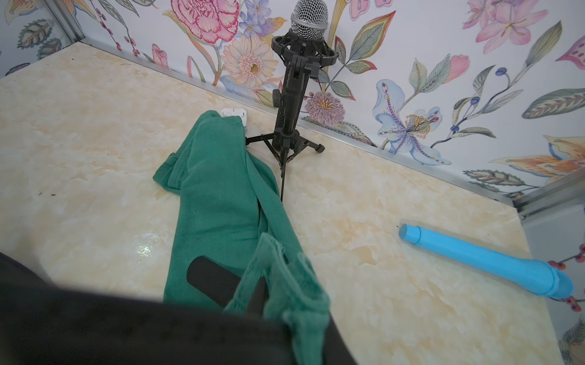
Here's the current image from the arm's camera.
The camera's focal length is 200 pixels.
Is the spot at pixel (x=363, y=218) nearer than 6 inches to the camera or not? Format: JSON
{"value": false}
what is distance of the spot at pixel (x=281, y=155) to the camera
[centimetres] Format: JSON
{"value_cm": 35.2}
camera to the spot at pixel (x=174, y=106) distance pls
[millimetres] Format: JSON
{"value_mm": 451}
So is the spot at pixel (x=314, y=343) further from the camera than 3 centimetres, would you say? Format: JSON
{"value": true}
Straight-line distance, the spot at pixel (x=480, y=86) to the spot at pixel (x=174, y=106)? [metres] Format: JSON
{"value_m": 0.573}
